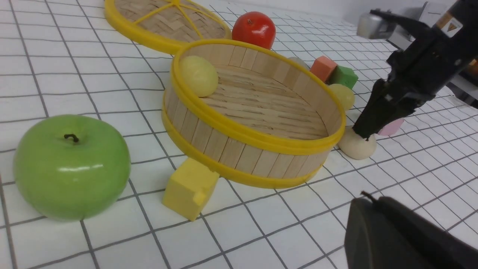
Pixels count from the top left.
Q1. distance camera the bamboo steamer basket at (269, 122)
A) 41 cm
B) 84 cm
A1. A) 41 cm

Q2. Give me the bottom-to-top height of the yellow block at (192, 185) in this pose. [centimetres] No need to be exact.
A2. 3 cm

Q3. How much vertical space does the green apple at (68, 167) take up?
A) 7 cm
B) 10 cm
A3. A) 7 cm

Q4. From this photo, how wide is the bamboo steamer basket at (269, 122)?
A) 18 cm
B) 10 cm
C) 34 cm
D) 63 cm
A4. A) 18 cm

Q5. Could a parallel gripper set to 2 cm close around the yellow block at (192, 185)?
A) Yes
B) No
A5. B) No

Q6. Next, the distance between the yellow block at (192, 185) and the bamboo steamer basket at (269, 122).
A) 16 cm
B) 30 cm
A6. A) 16 cm

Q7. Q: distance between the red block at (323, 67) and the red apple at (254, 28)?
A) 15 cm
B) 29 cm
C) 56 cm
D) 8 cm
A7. A) 15 cm

